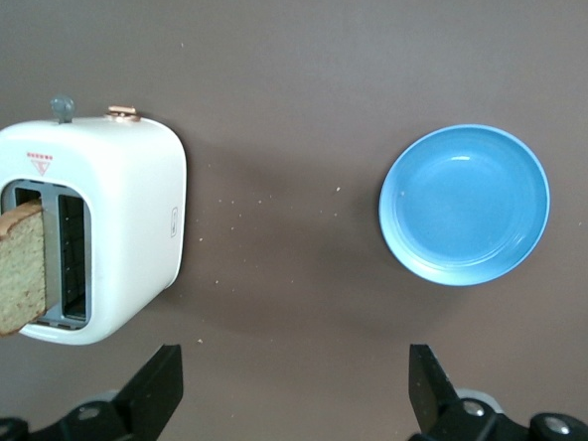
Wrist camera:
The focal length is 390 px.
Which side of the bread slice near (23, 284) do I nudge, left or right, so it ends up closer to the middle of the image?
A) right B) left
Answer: B
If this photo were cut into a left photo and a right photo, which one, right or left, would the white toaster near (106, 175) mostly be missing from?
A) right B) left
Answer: A
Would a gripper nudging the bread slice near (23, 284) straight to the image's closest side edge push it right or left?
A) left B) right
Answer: A
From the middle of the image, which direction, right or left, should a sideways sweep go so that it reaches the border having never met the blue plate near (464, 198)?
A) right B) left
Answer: B
